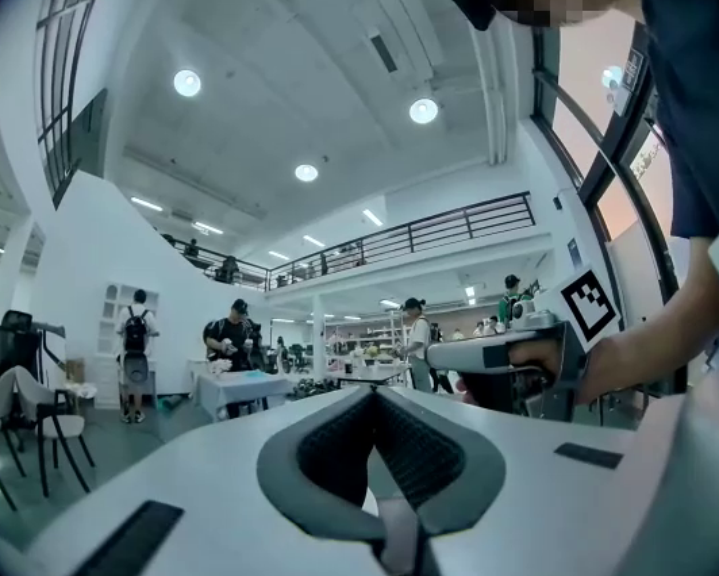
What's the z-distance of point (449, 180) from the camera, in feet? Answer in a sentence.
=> Measured from the camera, point (449, 180) is 15.8 feet away.
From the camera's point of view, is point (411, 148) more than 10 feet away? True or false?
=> True.
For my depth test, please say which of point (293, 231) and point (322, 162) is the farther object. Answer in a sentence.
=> Between point (322, 162) and point (293, 231), the one that lies farther from the camera is point (293, 231).
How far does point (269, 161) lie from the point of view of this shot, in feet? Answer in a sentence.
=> The distance from the camera to point (269, 161) is 17.7 feet.
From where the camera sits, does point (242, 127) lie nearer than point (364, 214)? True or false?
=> True.
